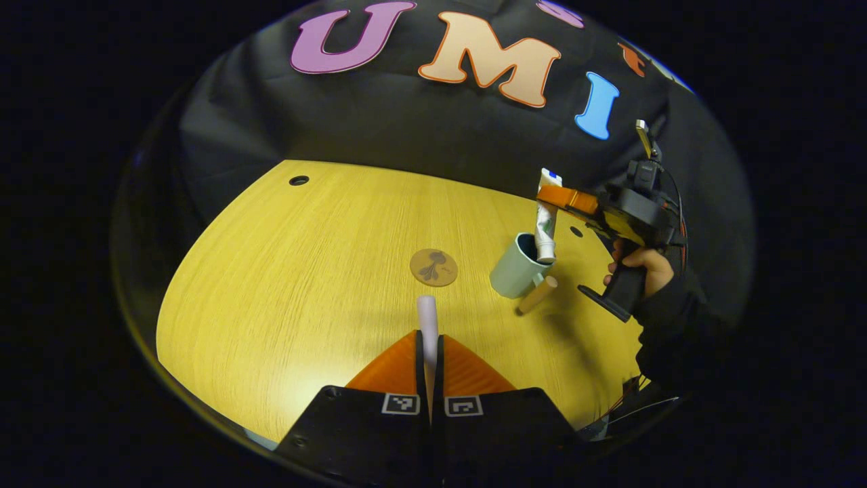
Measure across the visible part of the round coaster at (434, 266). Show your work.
Real size ≈ 8.8 cm
Opposite edges: (410, 268), (458, 268)
Size in pixels = 458 - 410 = 48 px
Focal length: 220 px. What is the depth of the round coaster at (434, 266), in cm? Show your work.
Depth = focal length · real size / size in pixels = 220 · 8.8 / 48 = 40.3 cm
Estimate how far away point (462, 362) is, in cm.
10.6
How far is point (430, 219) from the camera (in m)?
0.483
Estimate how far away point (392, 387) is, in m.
0.078
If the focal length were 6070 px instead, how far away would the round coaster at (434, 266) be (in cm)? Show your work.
Depth = focal length · real size / size in pixels = 6070 · 8.8 / 48 = 1112.8 cm
